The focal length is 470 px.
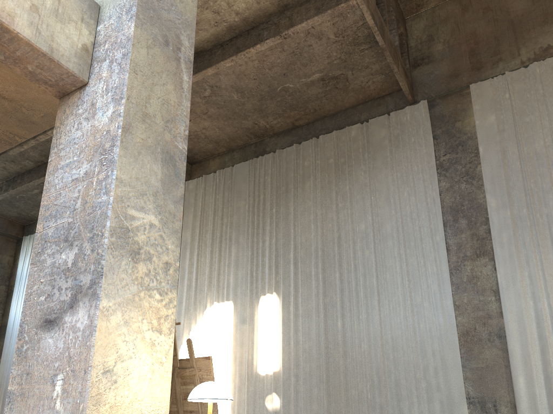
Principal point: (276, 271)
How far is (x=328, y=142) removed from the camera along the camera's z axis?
41.7 ft

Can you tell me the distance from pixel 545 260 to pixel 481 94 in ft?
13.8

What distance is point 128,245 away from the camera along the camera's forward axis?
2838 millimetres

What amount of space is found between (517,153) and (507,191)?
847 millimetres

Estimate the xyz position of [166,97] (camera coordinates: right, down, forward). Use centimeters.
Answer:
(-78, -124, 339)

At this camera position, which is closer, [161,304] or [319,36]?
[161,304]

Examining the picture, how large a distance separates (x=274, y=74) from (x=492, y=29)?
530 cm

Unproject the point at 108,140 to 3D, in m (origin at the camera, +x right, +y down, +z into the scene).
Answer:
(-1.05, -0.82, 2.97)

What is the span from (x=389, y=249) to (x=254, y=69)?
5435 mm

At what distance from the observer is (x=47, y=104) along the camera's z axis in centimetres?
432

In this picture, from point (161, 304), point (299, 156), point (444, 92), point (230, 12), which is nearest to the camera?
point (161, 304)

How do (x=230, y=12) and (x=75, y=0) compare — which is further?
(x=230, y=12)

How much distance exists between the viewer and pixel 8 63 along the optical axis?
312 centimetres

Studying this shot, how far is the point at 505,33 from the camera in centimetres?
1111

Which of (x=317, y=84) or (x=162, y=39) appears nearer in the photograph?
(x=162, y=39)

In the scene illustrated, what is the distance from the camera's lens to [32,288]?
2.95 metres

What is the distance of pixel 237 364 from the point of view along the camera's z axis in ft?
40.1

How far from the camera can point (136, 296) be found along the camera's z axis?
2824 millimetres

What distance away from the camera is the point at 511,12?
11.2 metres

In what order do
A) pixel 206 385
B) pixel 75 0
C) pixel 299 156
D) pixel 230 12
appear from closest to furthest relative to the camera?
pixel 206 385
pixel 75 0
pixel 230 12
pixel 299 156

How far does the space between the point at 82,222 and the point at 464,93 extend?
35.5 ft

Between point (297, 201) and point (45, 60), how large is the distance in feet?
32.4

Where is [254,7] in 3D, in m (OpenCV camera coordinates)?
(-0.46, -5.46, 9.81)
